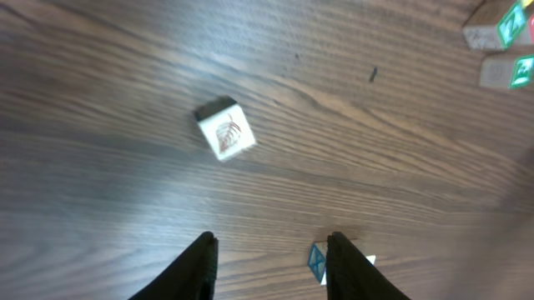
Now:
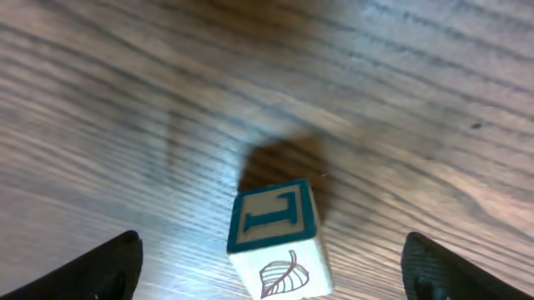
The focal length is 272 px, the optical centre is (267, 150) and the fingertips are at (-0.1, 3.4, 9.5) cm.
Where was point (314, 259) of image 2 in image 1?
[241, 118]
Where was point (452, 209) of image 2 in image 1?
[303, 104]
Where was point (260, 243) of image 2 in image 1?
[212, 111]
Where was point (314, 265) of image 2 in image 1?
[242, 122]
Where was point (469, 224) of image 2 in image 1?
[315, 112]
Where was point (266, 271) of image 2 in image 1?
[219, 130]
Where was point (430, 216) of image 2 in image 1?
[295, 110]
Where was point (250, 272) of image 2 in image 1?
[211, 133]
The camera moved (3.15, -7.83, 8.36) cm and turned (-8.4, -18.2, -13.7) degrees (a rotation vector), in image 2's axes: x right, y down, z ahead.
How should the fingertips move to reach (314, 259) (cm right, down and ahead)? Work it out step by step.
Same point in image 1: (241, 118)
Lens distortion: small
Without the rotation = (241, 118) rotated by (8.4, 18.2, 13.7) degrees = (342, 80)
Parallax in y = 80 − 259 = -179 px
Pixels from centre = 80 − 150 = -70 px
Depth = (focal length × move down − pixels from centre × move ahead) ÷ parallax = (272 × (-7.83) − (-70) × 8.36) ÷ (-179) = (-2129.76 − (-585.2)) ÷ (-179) = -1544.56 ÷ (-179) = 8.6 cm
Right of the camera = (x − centre x) × depth ÷ focal length = (314 − 267) × 8.6 ÷ 272 = 1.5 cm
Down from the camera = (y − centre y) × depth ÷ focal length = (259 − 150) × 8.6 ÷ 272 = 3.4 cm
Offset = (right, down, depth) − fingertips = (1.5, 3.4, 8.6) − (-0.1, 3.4, 9.5) = (1.6, 0.0, -0.9) cm
Between the fingers? yes
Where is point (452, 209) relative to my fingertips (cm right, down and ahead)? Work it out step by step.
Same point in image 1: (303, 104)
Lens distortion: small
Without the rotation = (303, 104) rotated by (8.4, 18.2, 13.7) degrees = (418, 77)
Parallax in y = 77 − 209 = -132 px
Pixels from centre = 77 − 150 = -73 px
Depth = (focal length × move down − pixels from centre × move ahead) ÷ parallax = (272 × (-7.83) − (-73) × 8.36) ÷ (-132) = (-2129.76 − (-610.28)) ÷ (-132) = -1519.48 ÷ (-132) = 11.5 cm
Right of the camera = (x − centre x) × depth ÷ focal length = (452 − 267) × 11.5 ÷ 272 = 7.8 cm
Down from the camera = (y − centre y) × depth ÷ focal length = (209 − 150) × 11.5 ÷ 272 = 2.5 cm
Offset = (right, down, depth) − fingertips = (7.8, 2.5, 11.5) − (-0.1, 3.4, 9.5) = (7.9, -0.9, 2.0) cm
Between the fingers? no
